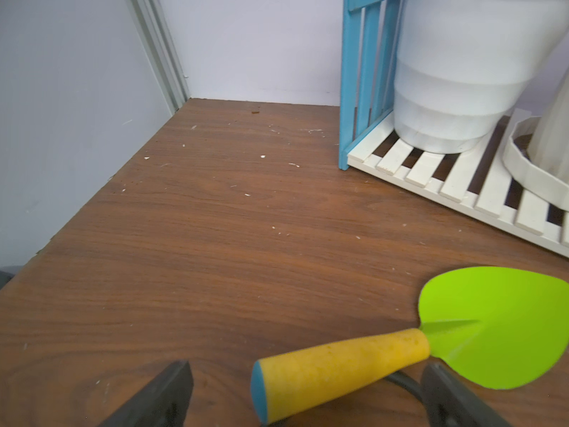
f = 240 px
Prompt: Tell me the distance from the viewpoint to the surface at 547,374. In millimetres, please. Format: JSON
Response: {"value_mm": 127}

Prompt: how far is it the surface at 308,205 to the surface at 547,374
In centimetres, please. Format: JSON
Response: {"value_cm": 21.1}

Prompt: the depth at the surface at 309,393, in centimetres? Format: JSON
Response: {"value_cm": 10.3}

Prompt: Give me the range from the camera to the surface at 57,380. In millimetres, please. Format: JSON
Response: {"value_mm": 160}

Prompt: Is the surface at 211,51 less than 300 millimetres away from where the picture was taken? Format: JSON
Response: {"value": false}

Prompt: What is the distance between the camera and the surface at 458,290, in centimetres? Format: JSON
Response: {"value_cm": 16.4}

